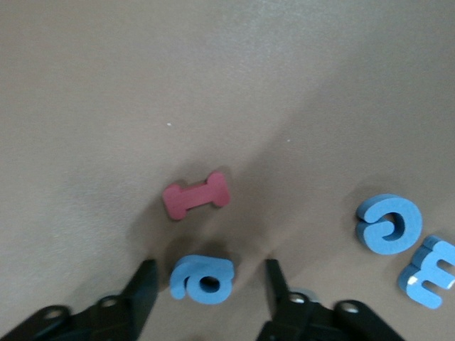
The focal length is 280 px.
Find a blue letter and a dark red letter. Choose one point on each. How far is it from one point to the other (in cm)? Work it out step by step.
Blue letter: pixel (202, 278), depth ≈ 15.2 cm
Dark red letter: pixel (195, 195), depth ≈ 13.7 cm
Difference in the image plane ≈ 4.7 cm
Depth difference = 15.2 − 13.7 = 1.5 cm
Distance = √(difference in the image plane² + depth difference²) = √(4.7² + 1.5²) = 4.9 cm
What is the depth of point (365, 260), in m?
0.15
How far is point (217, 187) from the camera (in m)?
0.14
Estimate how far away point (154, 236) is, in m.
0.15
